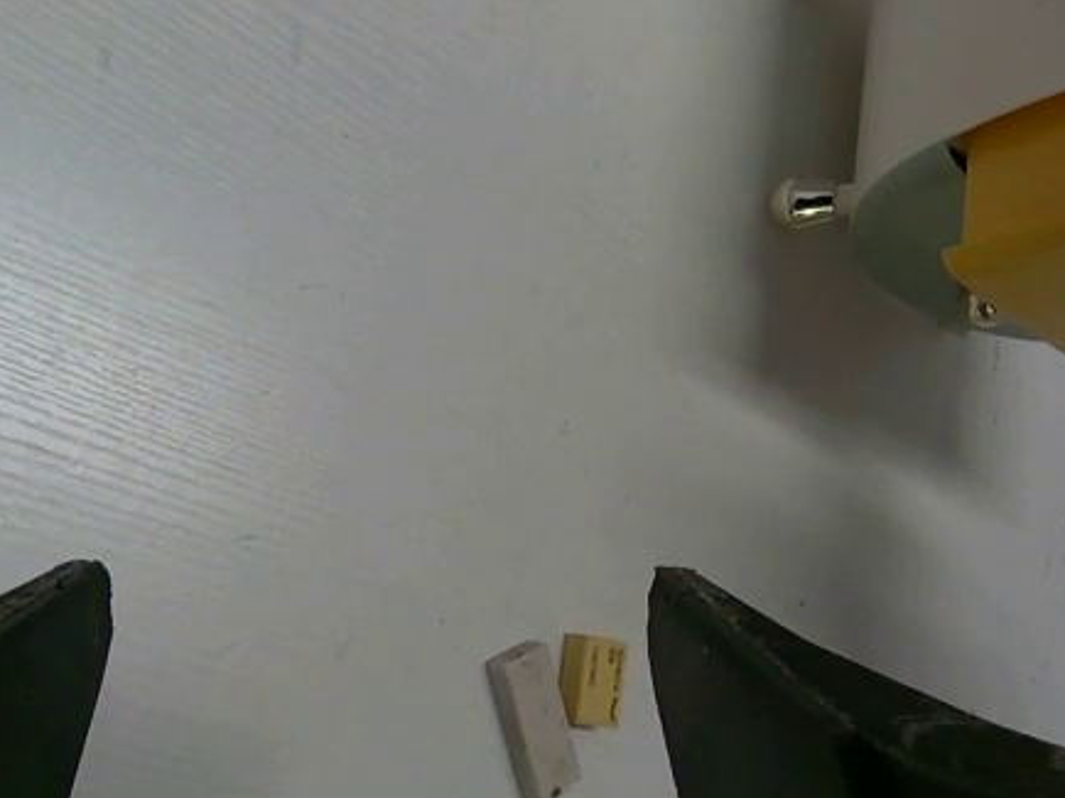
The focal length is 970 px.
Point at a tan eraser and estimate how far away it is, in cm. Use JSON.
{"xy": [592, 681], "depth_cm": 35.2}
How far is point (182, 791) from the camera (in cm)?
27.8
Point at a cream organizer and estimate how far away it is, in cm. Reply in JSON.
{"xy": [1017, 28], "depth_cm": 33.4}
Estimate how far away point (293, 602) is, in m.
0.300
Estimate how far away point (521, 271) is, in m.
0.357
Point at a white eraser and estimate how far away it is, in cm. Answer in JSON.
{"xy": [531, 723], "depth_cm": 33.6}
